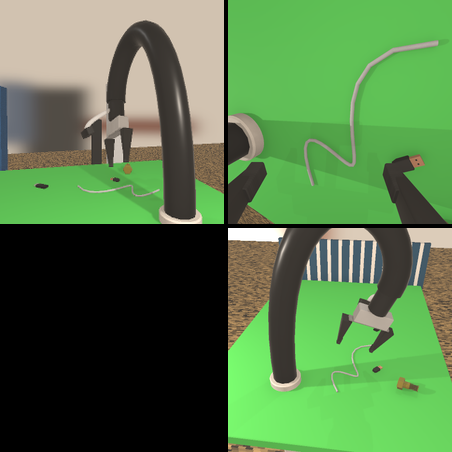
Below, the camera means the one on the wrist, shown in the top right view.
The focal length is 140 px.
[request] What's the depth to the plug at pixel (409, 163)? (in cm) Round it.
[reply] 16 cm
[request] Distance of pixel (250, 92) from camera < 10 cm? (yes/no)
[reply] no
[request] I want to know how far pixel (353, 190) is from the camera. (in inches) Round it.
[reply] 8 in
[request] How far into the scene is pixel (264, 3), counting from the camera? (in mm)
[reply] 180 mm
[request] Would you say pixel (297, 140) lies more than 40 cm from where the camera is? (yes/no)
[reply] no
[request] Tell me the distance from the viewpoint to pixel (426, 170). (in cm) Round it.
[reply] 16 cm
